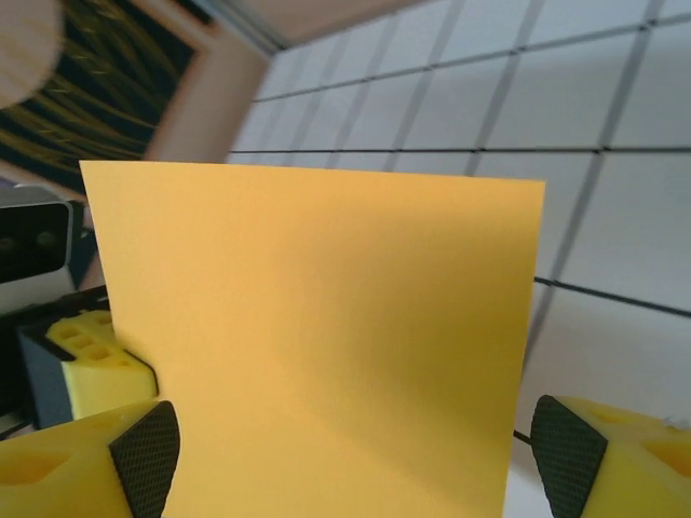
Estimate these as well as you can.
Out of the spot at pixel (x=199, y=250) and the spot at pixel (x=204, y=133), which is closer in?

spot at pixel (x=199, y=250)

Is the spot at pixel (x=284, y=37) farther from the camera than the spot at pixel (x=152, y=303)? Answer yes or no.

Yes

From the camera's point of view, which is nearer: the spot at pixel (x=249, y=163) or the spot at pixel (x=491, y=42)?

spot at pixel (x=491, y=42)

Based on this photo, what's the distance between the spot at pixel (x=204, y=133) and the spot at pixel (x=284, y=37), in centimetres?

22.8

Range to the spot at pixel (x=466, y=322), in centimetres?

10.0

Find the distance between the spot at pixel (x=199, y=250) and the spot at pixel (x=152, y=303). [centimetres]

4.6

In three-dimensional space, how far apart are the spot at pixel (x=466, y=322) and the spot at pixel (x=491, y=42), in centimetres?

39.2

